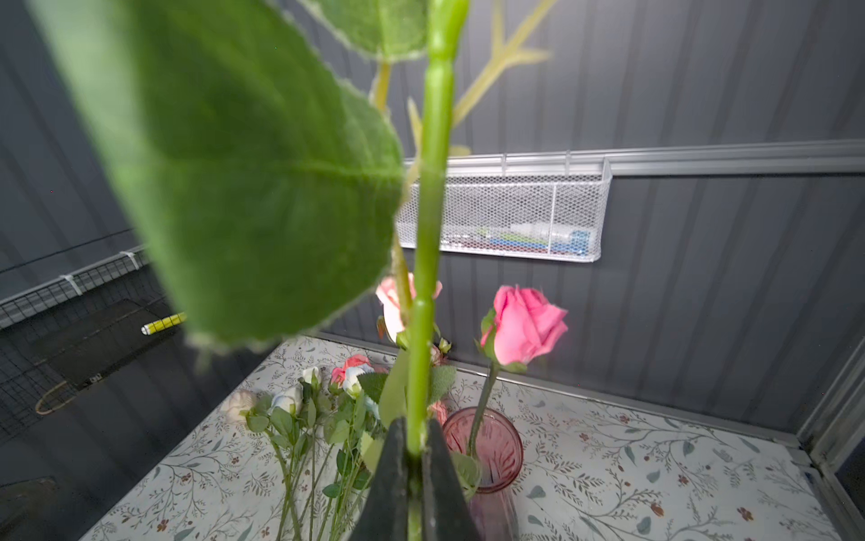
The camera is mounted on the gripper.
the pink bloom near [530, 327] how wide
roughly 4.8 cm

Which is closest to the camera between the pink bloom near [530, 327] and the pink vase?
The pink bloom is the nearer one.

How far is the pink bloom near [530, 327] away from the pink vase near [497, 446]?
Somewhere around 25.2 cm.

